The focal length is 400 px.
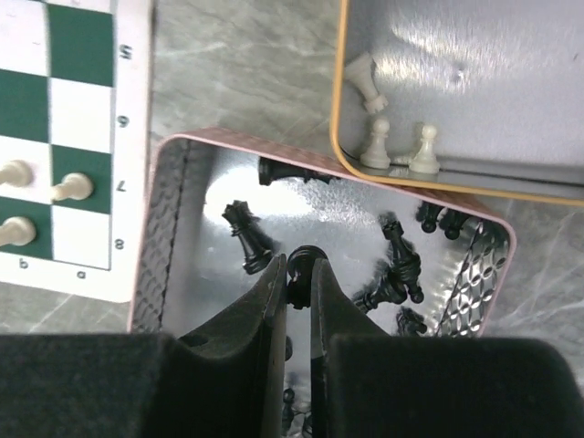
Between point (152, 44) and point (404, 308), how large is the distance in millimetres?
209

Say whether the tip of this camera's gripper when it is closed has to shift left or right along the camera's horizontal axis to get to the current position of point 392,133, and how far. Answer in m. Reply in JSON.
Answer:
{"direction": "right", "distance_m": 0.051}

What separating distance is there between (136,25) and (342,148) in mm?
127

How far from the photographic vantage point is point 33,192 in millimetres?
246

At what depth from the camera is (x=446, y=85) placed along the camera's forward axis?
0.20m

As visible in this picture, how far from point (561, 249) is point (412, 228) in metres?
0.09

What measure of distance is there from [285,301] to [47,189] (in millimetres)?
208

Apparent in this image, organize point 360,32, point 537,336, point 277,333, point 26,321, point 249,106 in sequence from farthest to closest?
1. point 26,321
2. point 537,336
3. point 249,106
4. point 360,32
5. point 277,333

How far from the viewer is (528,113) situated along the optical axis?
0.651 ft

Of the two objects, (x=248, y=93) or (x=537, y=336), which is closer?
(x=248, y=93)

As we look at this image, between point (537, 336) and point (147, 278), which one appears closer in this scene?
point (147, 278)

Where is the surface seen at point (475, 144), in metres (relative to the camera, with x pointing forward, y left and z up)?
(0.206, -0.099, 0.040)

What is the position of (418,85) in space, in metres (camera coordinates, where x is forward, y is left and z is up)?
(0.202, -0.066, 0.070)

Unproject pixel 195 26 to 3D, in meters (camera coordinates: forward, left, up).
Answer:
(0.210, 0.050, 0.101)

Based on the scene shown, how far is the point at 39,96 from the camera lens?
229mm

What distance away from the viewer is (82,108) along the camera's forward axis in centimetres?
22.8

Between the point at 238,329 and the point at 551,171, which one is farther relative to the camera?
the point at 551,171

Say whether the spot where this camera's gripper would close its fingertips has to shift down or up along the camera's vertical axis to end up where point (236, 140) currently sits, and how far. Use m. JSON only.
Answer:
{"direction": "up", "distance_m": 0.056}

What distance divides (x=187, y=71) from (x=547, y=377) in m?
0.22

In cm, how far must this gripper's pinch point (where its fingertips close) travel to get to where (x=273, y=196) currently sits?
8.8

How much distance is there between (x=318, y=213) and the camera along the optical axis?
0.23 meters

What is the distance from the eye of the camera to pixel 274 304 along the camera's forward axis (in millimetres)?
97

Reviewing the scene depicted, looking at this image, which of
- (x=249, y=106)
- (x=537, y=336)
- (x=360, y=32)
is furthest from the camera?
(x=537, y=336)

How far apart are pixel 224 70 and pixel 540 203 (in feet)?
0.63

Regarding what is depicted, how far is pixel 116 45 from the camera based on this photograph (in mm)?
216

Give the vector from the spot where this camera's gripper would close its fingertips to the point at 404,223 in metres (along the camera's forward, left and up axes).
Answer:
(0.078, -0.062, 0.016)

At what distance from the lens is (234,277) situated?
0.25 m
